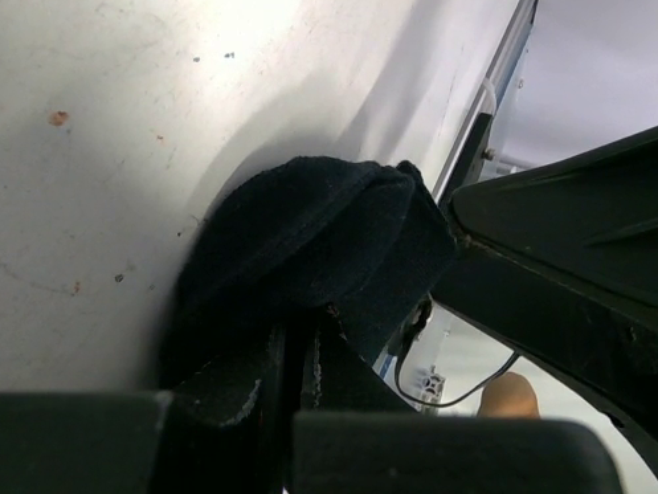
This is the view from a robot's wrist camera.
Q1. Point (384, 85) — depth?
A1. 0.185m

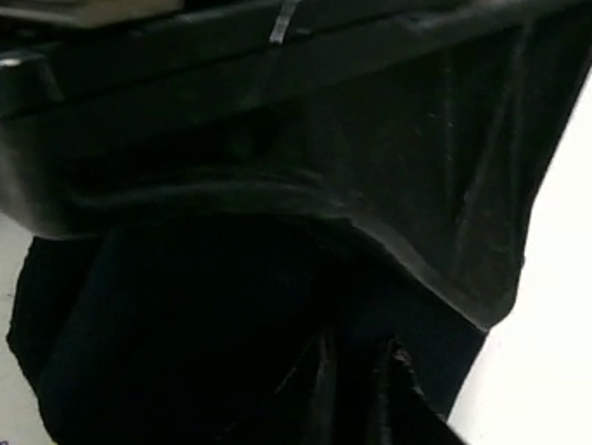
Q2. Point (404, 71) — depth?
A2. 0.098m

